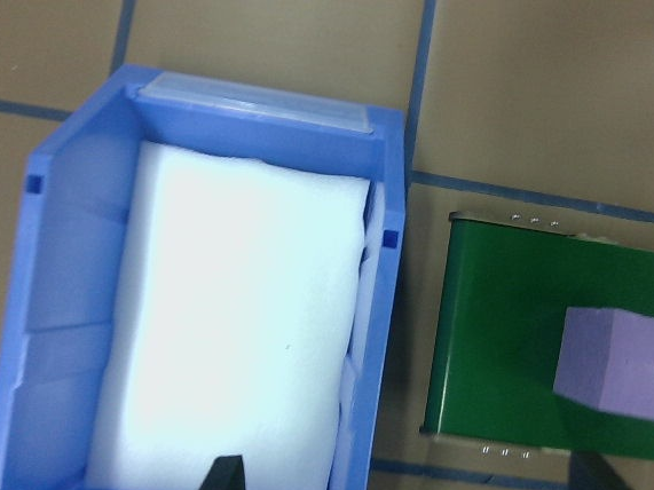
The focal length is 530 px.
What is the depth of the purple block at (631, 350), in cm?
31.8
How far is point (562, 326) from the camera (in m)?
0.365
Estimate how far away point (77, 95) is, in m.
0.418
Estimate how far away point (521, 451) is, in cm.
36.2
